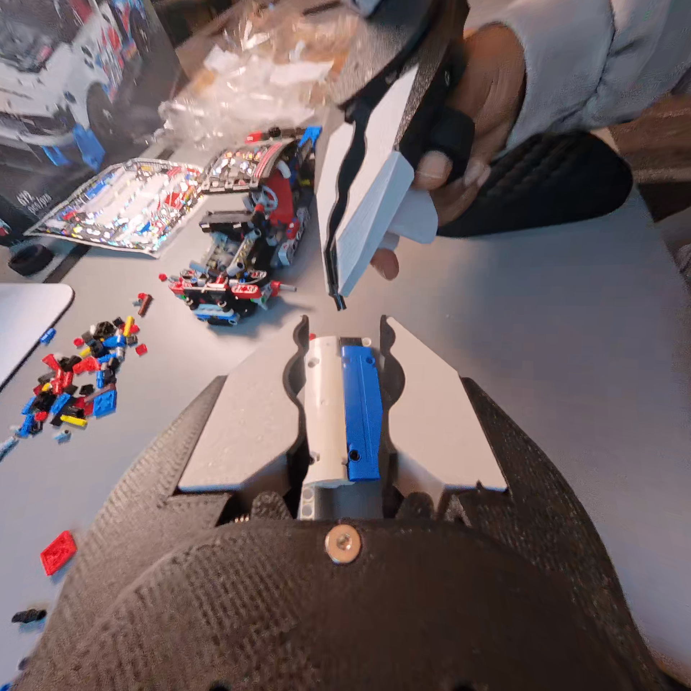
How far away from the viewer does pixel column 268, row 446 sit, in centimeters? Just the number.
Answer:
7.1
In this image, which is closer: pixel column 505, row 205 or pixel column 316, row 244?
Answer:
pixel column 505, row 205
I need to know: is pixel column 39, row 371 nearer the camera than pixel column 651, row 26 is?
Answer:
no
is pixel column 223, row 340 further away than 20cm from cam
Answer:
yes
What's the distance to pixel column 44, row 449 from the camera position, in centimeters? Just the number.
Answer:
22.1
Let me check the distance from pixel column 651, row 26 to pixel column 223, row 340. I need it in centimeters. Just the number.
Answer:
32.9
